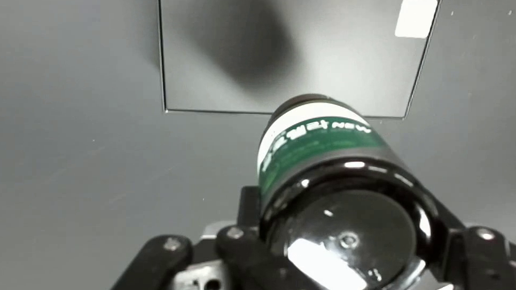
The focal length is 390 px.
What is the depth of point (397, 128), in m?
0.420
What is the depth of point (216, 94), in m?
0.298
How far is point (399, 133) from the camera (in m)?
0.423
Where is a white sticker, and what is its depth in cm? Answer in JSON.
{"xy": [416, 17], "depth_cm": 28.3}
